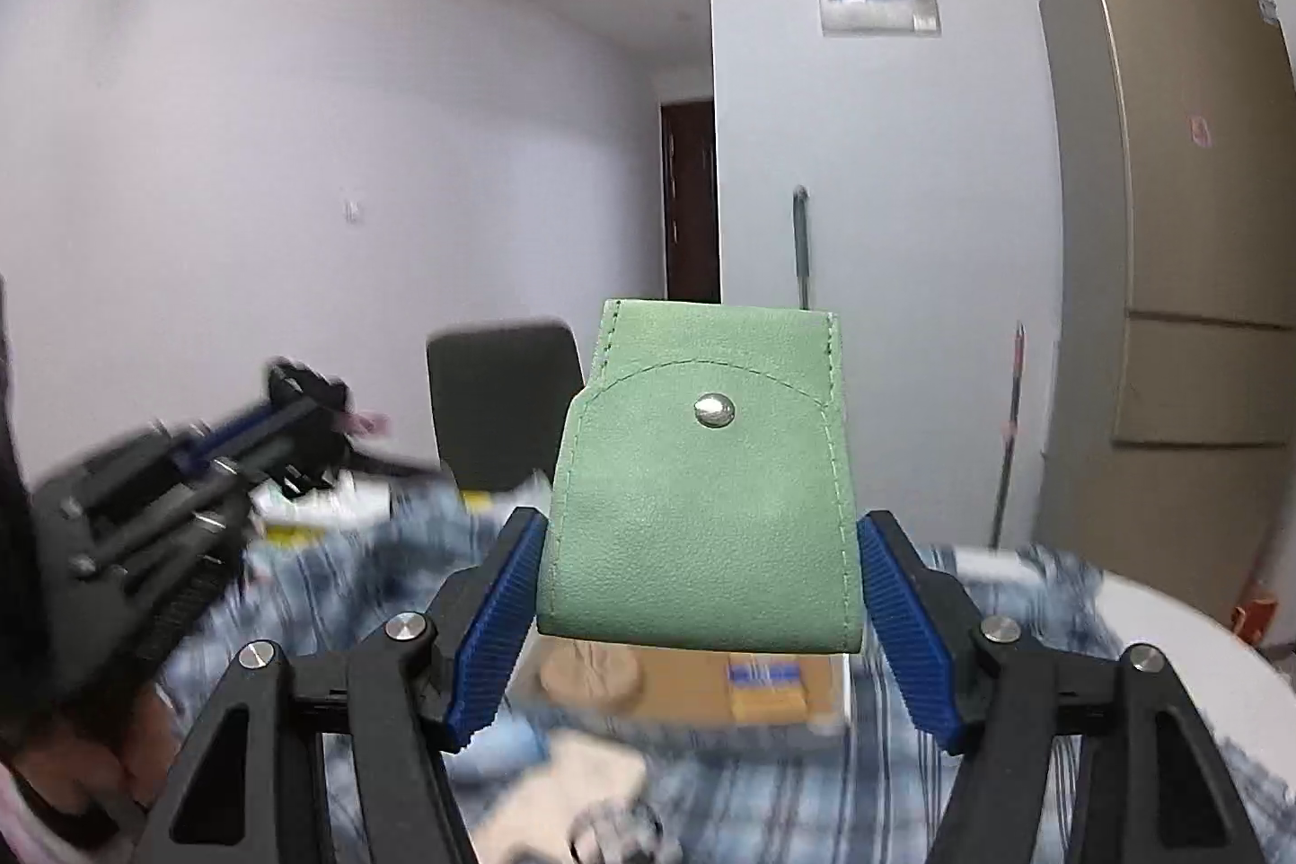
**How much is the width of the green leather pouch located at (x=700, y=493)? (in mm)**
68 mm

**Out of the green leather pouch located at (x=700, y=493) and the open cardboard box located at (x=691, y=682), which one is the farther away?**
the open cardboard box

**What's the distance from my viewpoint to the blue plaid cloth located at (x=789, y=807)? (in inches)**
10.5 in

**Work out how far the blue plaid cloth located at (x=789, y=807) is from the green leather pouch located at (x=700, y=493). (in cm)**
29.4 cm

